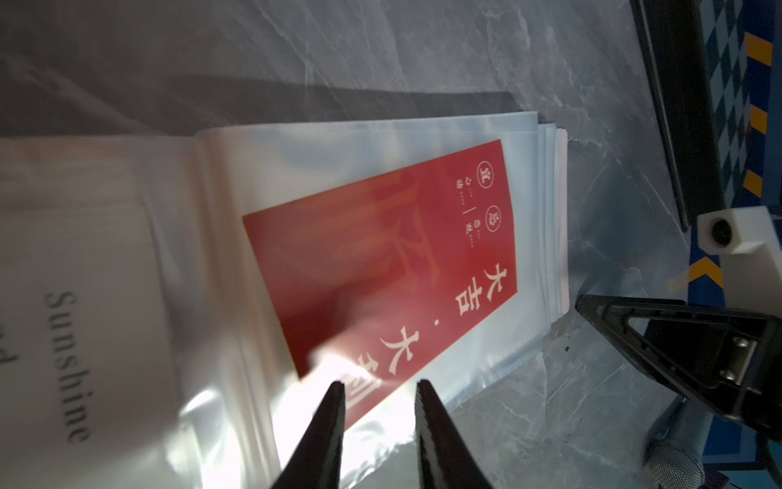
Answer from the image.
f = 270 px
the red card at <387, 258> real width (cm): 9.2
